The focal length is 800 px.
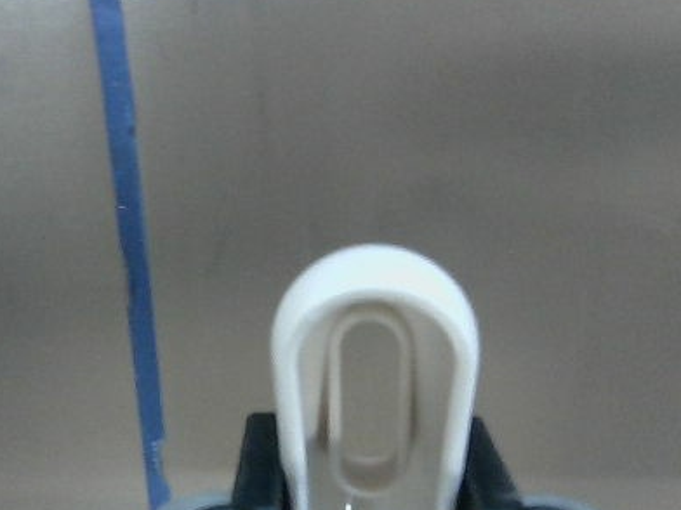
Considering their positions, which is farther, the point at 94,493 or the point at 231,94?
the point at 94,493

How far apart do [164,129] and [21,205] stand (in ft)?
0.199

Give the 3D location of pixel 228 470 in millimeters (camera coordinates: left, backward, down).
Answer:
(44, -312, 85)

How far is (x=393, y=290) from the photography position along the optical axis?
4.93 inches

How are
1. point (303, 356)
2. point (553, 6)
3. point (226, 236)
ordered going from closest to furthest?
point (303, 356), point (553, 6), point (226, 236)

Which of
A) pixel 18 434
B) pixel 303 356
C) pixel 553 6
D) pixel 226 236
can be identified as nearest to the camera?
pixel 303 356

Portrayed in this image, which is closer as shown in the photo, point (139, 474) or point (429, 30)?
point (429, 30)

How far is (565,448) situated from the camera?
0.305 meters

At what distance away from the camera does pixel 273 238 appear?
28.7 centimetres

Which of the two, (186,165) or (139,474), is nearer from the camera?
(186,165)

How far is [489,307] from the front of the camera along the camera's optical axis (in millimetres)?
292

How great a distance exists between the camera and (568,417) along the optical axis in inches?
11.85

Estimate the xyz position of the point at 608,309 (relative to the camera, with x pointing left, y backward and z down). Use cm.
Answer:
(-9.6, -29.1, 2.0)

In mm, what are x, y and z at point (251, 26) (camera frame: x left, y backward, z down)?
(29, -263, -74)

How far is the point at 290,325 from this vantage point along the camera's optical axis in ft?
0.416

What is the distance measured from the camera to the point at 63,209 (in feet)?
0.934

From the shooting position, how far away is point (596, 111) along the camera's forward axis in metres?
0.271

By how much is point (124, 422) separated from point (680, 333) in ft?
0.692

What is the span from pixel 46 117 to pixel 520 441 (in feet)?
0.684

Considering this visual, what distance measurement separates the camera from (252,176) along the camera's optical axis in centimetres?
28.0

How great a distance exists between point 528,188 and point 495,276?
0.033m

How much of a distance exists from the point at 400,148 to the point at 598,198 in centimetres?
7.0
